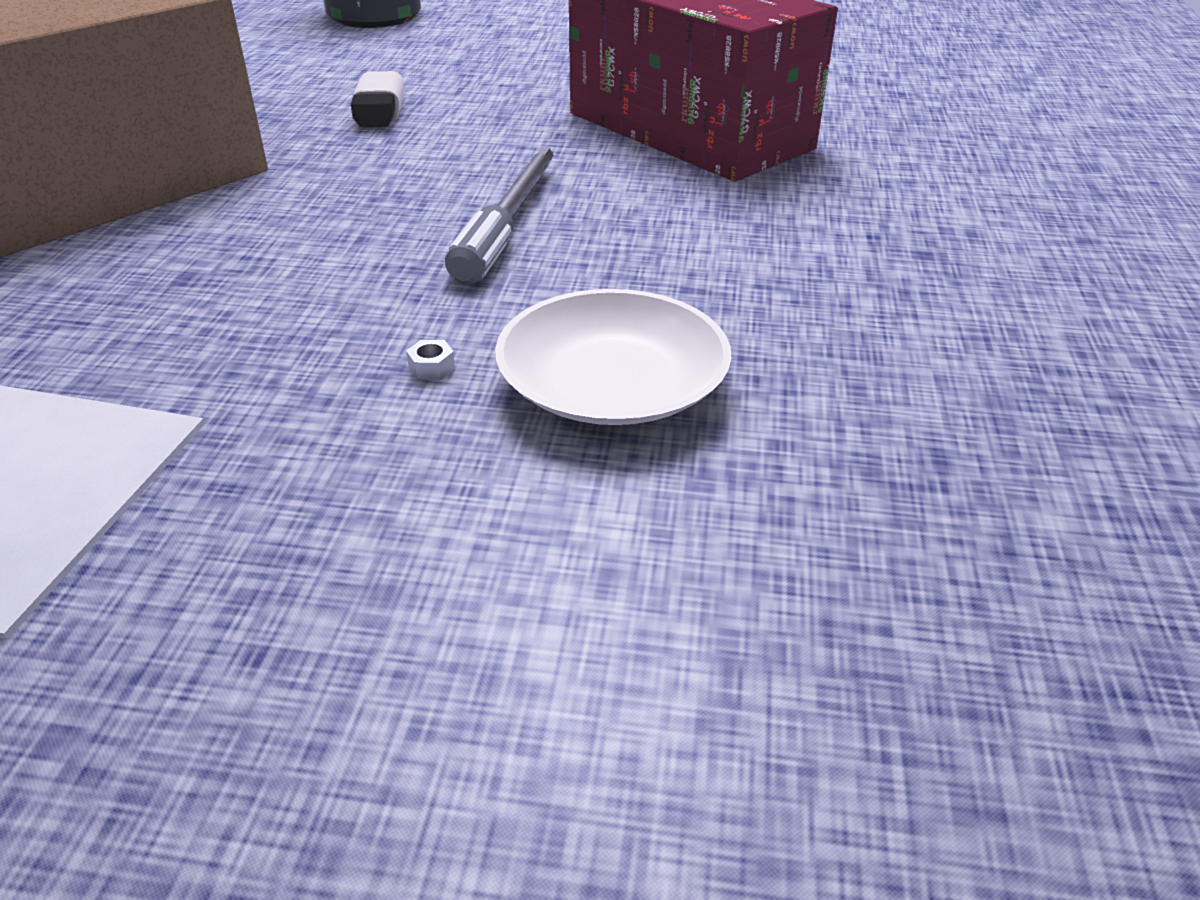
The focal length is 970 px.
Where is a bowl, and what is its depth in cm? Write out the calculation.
Location: (613, 355)
Endpoints: (496, 357), (730, 357)
Size in the image = 730 − 496 = 234 px
Physical size ≈ 8.8 cm
Depth = focal length × physical size ÷ size in the image = 970 × 8.8 ÷ 234 = 36.5 cm
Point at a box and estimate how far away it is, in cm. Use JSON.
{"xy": [704, 76], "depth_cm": 51.0}
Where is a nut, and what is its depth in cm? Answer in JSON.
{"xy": [430, 359], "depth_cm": 37.5}
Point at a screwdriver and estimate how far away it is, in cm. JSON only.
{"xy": [492, 226], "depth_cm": 44.4}
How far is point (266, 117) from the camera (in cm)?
59.7
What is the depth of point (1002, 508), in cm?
32.3
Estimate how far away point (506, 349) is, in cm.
36.8
